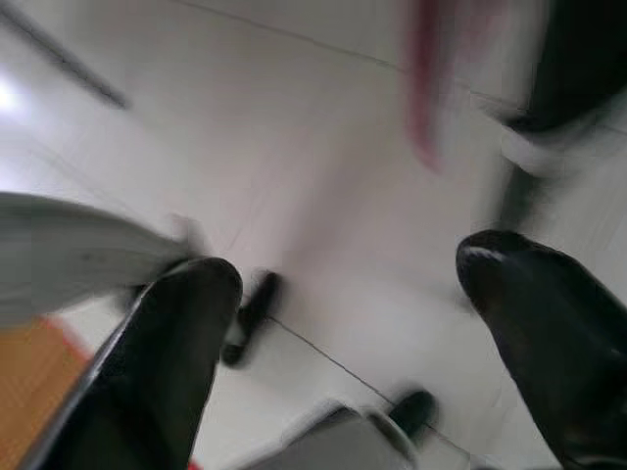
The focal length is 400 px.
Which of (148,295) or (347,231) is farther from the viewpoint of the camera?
(347,231)

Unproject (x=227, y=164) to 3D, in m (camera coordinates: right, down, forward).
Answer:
(-0.185, -0.143, 0.853)

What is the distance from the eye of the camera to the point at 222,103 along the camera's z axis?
0.910 metres

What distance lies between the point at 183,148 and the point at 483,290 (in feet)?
2.902

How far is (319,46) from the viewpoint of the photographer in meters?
0.911

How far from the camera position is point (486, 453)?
564 millimetres

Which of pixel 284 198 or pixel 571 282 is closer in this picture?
pixel 571 282

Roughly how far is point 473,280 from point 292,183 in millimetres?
740

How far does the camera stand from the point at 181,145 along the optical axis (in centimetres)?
89.2

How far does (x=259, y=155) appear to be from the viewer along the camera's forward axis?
2.785 ft

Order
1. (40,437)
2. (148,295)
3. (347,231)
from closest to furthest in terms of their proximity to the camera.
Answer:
(40,437)
(148,295)
(347,231)

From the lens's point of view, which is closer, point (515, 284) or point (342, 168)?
point (515, 284)

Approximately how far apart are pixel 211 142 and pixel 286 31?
331 mm

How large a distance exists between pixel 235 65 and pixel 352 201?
0.450 m

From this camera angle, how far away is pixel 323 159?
0.829m

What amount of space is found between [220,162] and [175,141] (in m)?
0.133

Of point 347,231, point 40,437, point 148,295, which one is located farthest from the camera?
point 347,231

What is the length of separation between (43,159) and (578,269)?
118.4 centimetres

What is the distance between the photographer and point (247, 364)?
70.5 cm

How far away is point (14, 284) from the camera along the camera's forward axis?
258 mm

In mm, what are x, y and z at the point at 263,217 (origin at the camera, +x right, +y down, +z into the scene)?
(-103, -26, 808)

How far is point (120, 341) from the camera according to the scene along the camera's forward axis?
0.067m

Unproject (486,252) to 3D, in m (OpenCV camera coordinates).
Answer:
(0.039, 0.005, 0.090)
